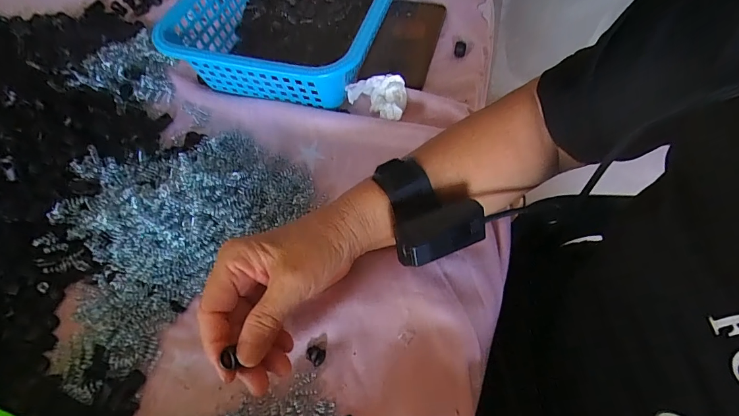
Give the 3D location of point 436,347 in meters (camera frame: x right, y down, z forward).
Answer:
(0.049, 0.103, 0.278)

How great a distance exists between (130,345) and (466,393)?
0.257 m

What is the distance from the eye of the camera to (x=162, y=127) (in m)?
0.420

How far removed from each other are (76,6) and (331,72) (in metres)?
0.495

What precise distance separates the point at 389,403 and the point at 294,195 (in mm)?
194

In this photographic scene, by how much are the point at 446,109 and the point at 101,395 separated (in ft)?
1.275

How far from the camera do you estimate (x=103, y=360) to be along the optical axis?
0.288 m

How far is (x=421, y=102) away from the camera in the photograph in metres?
0.403

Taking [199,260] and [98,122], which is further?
[98,122]

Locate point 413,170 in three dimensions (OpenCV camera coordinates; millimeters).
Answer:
(35, -30, 302)

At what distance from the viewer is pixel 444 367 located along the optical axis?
0.272m

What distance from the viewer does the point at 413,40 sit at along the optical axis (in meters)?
0.481

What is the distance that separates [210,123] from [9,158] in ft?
0.567

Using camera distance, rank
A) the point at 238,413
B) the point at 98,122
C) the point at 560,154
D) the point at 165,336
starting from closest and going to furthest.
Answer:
the point at 238,413 → the point at 165,336 → the point at 560,154 → the point at 98,122

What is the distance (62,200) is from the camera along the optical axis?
341 mm

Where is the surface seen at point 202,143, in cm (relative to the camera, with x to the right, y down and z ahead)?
(-17.0, -6.6, 38.5)

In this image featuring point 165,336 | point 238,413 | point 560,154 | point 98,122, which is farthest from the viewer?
point 98,122

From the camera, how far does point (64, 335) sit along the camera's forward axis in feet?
1.010

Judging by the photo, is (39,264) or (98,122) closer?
(39,264)

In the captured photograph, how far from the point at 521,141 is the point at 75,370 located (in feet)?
1.281

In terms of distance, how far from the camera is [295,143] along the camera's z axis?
1.300 feet

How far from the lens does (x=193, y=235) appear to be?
0.323 m

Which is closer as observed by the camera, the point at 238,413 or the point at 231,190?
the point at 238,413
